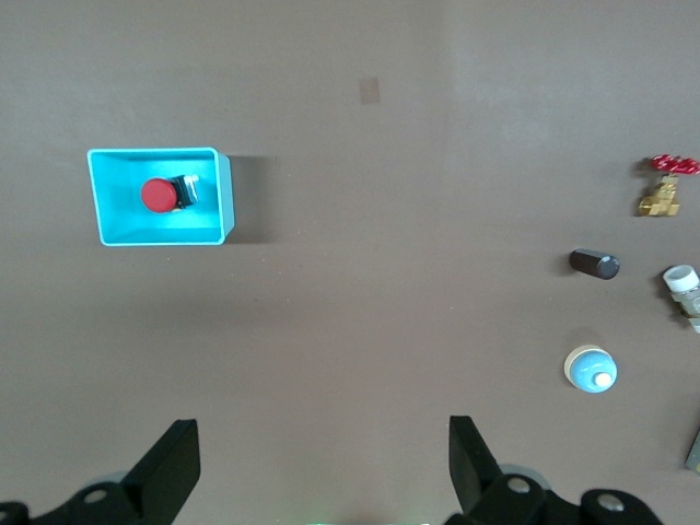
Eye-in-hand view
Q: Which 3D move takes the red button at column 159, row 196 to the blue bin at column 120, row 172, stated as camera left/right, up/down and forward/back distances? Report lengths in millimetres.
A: 68mm left, then 37mm up, then 46mm forward
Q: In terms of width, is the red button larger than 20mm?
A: yes
